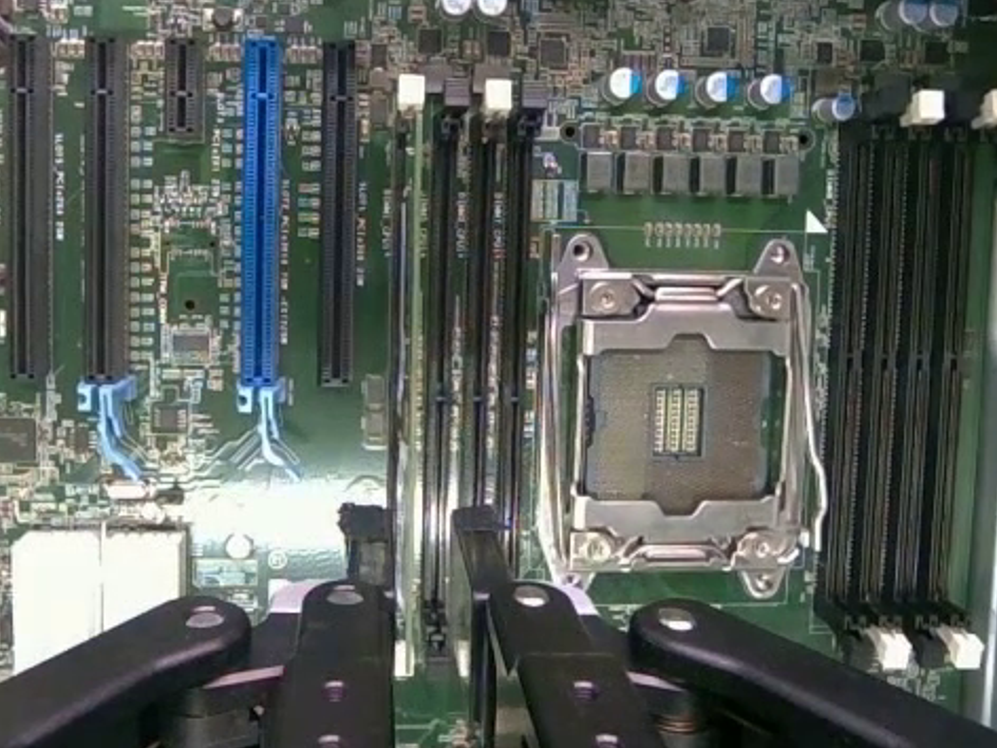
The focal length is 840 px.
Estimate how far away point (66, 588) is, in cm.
22.1
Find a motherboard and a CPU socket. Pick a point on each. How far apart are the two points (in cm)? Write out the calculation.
Motherboard: at (296, 225), depth ~ 22.7 cm
CPU socket: at (676, 432), depth ~ 23.3 cm
Difference in the image plane ~ 12.1 cm
Depth difference = 23.3 - 22.7 = 0.6 cm
Straight-line distance = sqrt(difference in the image plane**2 + depth difference**2) = sqrt(12.1**2 + 0.6**2) = 12.1 cm
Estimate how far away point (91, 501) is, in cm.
22.9
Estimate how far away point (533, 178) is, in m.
0.230
